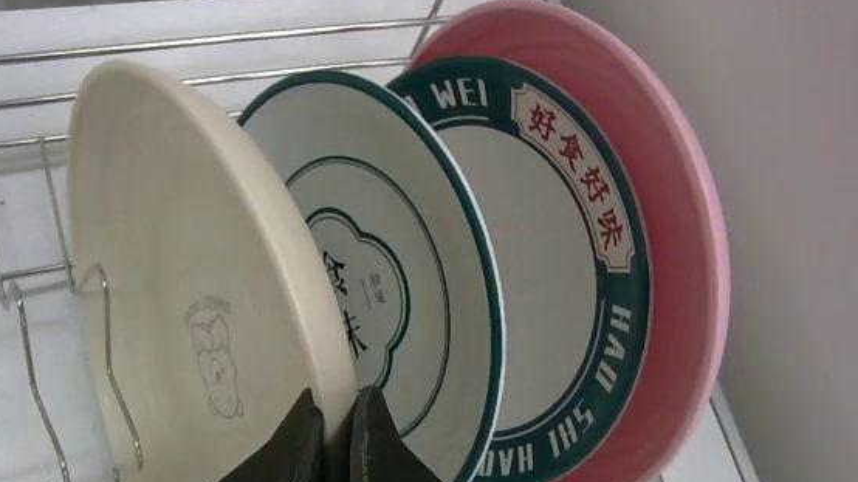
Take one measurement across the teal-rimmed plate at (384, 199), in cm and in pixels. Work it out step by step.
Physical span: about 13.1 cm
Edges: (317, 71), (487, 447)
Apparent span = sqrt((487 - 317)^2 + (447 - 71)^2) = 413 px
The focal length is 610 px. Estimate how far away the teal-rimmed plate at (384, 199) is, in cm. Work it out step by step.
Depth = focal length * physical span / apparent span = 610 * 13.1 / 413 = 19.3 cm
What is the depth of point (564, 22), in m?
0.193
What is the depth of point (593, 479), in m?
0.209
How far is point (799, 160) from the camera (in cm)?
34.0
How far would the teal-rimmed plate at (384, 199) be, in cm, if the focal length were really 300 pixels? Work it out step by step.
Depth = focal length * physical span / apparent span = 300 * 13.1 / 413 = 9.5 cm
